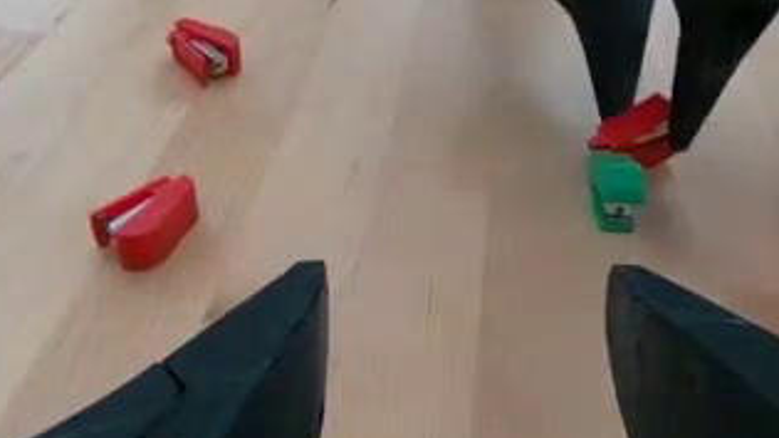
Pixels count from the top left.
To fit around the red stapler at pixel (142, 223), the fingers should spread 3 cm.
